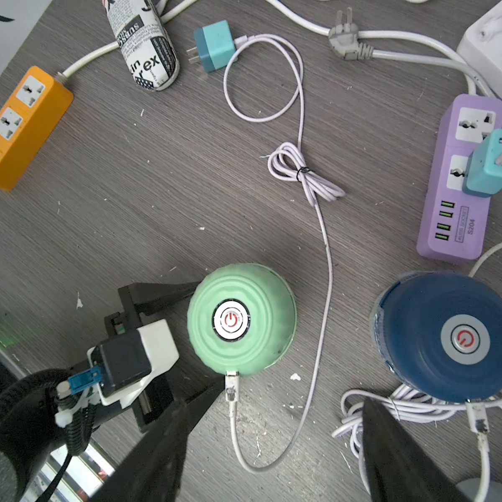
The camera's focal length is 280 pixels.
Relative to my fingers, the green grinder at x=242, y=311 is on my left.
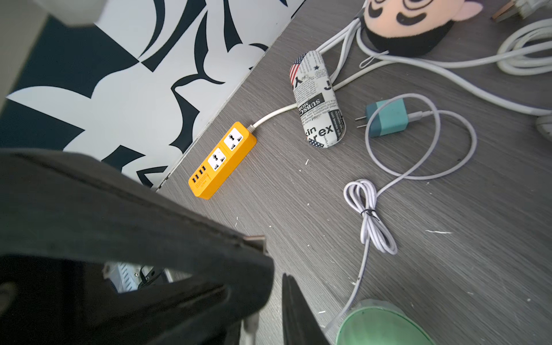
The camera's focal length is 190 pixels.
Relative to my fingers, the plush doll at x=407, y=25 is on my right.
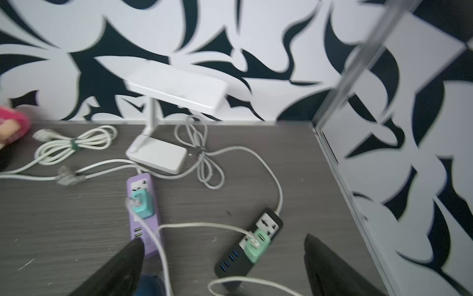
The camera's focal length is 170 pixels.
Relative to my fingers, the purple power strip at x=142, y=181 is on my left.
